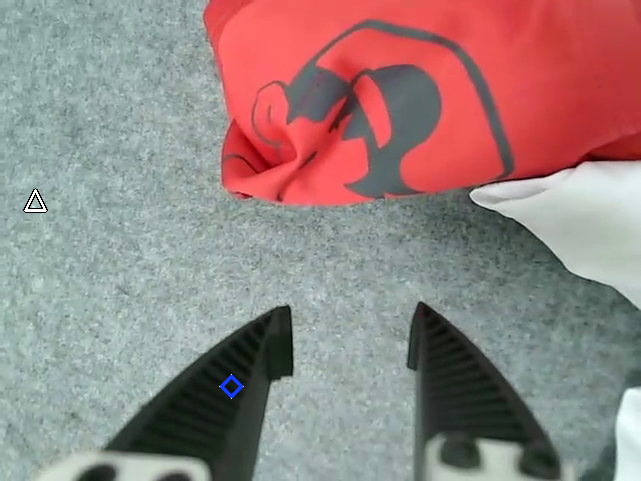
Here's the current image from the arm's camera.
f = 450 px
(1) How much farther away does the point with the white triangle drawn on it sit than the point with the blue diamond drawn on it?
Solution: The point with the white triangle drawn on it is farther by 16.8 centimetres.
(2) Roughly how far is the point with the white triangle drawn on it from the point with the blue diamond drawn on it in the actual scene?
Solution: Approximately 23.0 centimetres.
